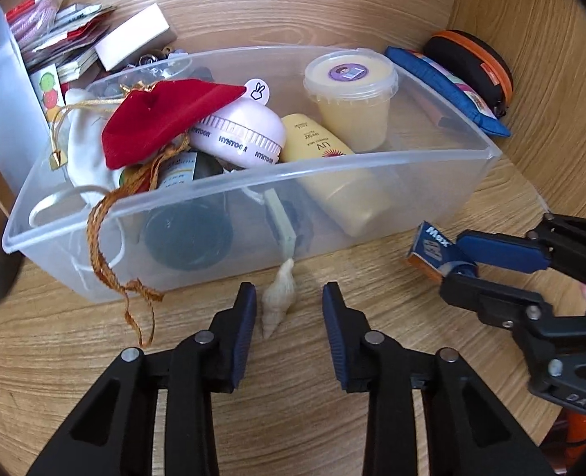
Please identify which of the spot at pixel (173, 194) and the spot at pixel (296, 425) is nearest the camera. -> spot at pixel (173, 194)
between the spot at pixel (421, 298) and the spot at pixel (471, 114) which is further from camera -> spot at pixel (471, 114)
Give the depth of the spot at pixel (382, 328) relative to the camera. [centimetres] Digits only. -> 12.6
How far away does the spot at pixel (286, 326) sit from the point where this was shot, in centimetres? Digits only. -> 12.3
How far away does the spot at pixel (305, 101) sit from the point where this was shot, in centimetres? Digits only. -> 21.7
